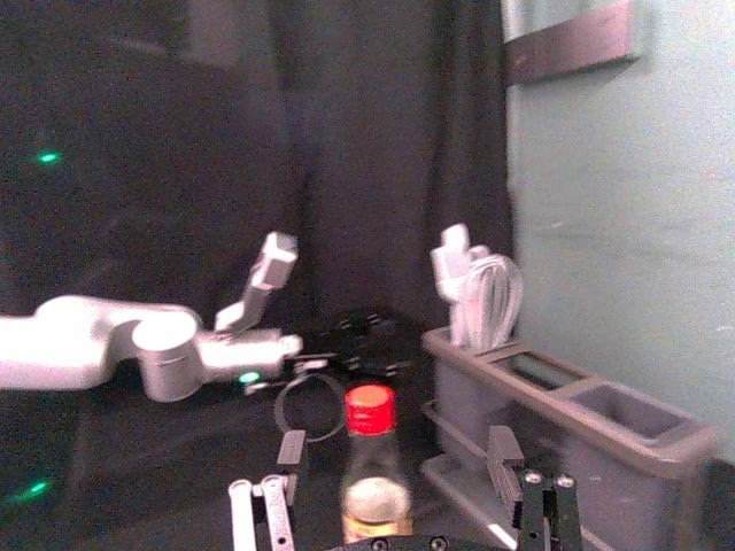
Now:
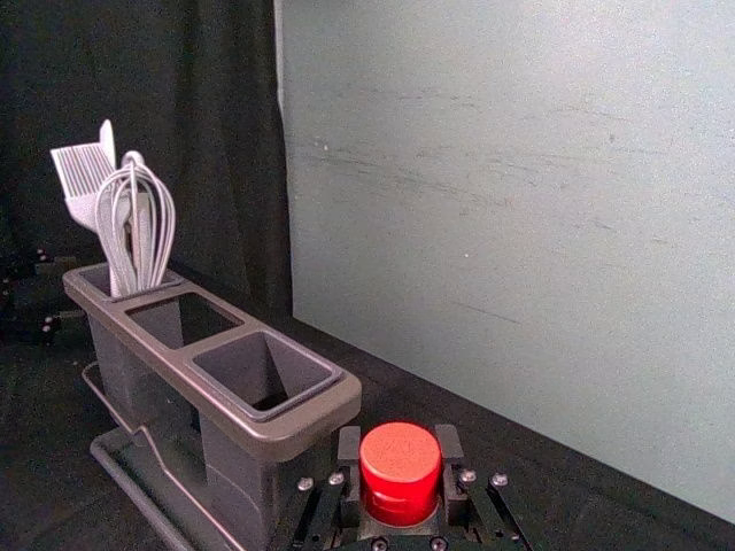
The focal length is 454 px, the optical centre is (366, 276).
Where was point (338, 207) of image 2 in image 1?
[569, 278]
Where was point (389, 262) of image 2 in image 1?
[627, 332]
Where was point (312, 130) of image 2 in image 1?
[544, 209]
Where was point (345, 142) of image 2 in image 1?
[578, 219]
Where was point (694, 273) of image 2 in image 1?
out of view
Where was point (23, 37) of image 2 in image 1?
[334, 160]
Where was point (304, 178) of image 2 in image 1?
[533, 252]
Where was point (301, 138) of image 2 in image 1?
[531, 216]
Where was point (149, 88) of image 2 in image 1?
[410, 185]
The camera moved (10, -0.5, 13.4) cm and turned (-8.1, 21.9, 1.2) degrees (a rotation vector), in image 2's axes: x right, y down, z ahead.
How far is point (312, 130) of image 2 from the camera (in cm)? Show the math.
Same point in image 1: (544, 209)
Lens distortion: small
Without the rotation = (544, 209) rotated by (8.1, -21.9, -1.2) degrees = (362, 146)
Disparity in x = 362 - 312 = 50 px
Pixels from centre = 362 - 366 = -4 px
Depth = (focal length * move right - pixels from centre * move ahead) / disparity = (454 * 10 - (-4) * 13.4) / 50 = (4540 - (-53.6)) / 50 = 4593.6 / 50 = 91.9 cm
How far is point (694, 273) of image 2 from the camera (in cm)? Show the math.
Same point in image 1: out of view, so can't triangulate
Depth by eye ~ 58.4 cm
